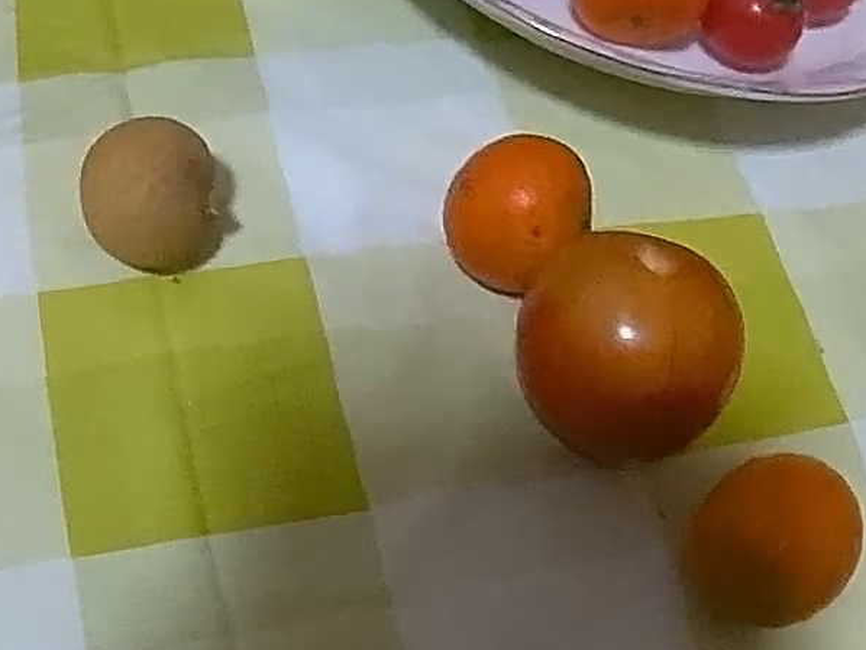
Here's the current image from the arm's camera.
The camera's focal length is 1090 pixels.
<question>Turn this picture upside down. Is the small brown fruit at [148, 178] then on the right or left of the large red tomato at [630, 336]?
1) right
2) left</question>
<answer>1) right</answer>
<question>Would cropping away the right half of this picture keep the large red tomato at [630, 336] in view?
1) yes
2) no</question>
<answer>2) no</answer>
<question>To slip past the small brown fruit at [148, 178] without contact, should the gripper travel along the left or right part of the frame?
1) right
2) left</question>
<answer>1) right</answer>
<question>Scanning upward from the bottom edge of the image, which of the large red tomato at [630, 336] or the small brown fruit at [148, 178] do you hit last?
1) the large red tomato
2) the small brown fruit</question>
<answer>2) the small brown fruit</answer>
